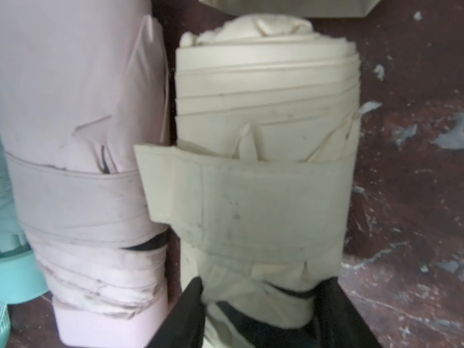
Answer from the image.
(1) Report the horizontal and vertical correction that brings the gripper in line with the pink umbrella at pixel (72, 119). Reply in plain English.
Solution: Translate 3 in to the left and 2 in up.
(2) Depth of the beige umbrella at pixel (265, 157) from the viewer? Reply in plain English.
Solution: Close to 3 in.
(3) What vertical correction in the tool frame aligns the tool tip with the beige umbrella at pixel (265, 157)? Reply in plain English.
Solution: 2 in up.
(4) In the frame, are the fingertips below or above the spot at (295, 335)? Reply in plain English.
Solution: In the frame, the fingertips are above the spot at (295, 335).
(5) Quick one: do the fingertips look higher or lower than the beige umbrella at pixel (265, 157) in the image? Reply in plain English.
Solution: The fingertips are lower in the image.
